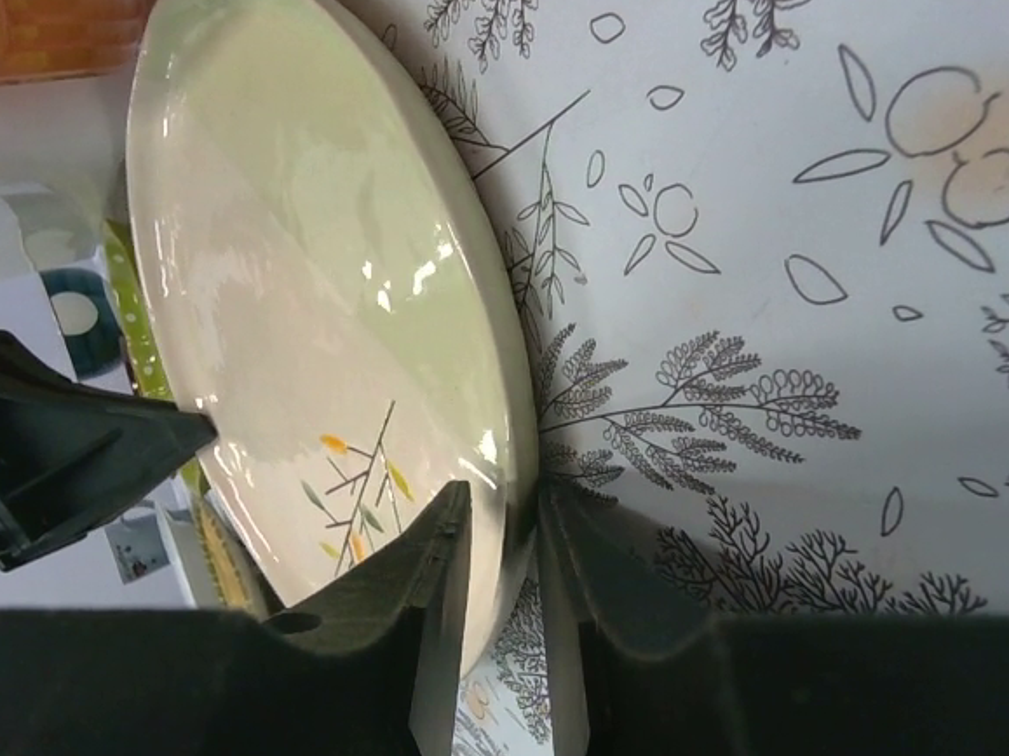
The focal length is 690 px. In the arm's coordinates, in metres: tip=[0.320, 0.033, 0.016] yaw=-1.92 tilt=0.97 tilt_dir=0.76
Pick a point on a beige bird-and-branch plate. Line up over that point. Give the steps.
Beige bird-and-branch plate: pixel (326, 286)
Where the gripper would land: (504, 494)
Offset right in the picture: about -0.075 m
Offset up in the picture: about 0.028 m
Picture right, in the arm's axes = (cos(yaw), sin(yaw)) = (cos(-1.92), sin(-1.92)) = (-0.342, -0.940)
Picture up, in the arm's axes = (-sin(yaw), cos(yaw)) = (0.940, -0.342)
Move = offset right * picture right + offset up * picture up = -0.075 * (-0.342, -0.940) + 0.028 * (0.940, -0.342) = (0.052, 0.061) m
Goal = tip + move = (0.320, 0.033) + (0.052, 0.061) = (0.372, 0.094) m
Length of the move = sqrt(0.052^2 + 0.061^2) = 0.080 m
Lined up to begin with (within 0.02 m)? 0.080 >= 0.02, so no
